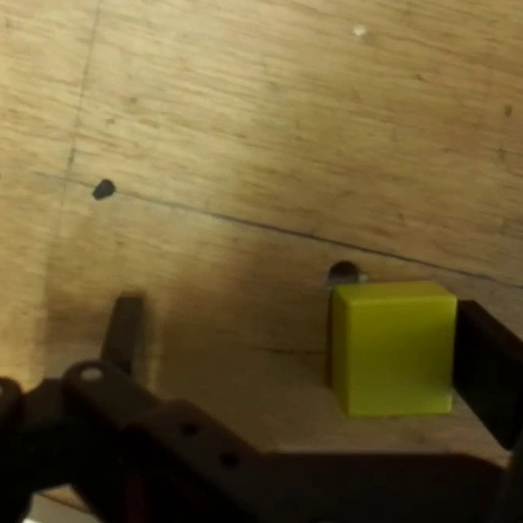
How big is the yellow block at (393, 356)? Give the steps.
Actual size: about 3.5 cm
Opposite edges: (393, 282), (393, 416)
Apparent size = 416 - 282 = 134 px
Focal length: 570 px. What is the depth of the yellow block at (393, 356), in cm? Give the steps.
Depth = focal length * actual size / apparent size = 570 * 3.5 / 134 = 14.9 cm
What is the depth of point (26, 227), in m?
0.15
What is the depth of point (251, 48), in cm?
14.4
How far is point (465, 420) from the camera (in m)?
0.17
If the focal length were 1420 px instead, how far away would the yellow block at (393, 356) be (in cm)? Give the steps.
Depth = focal length * actual size / apparent size = 1420 * 3.5 / 134 = 37.1 cm
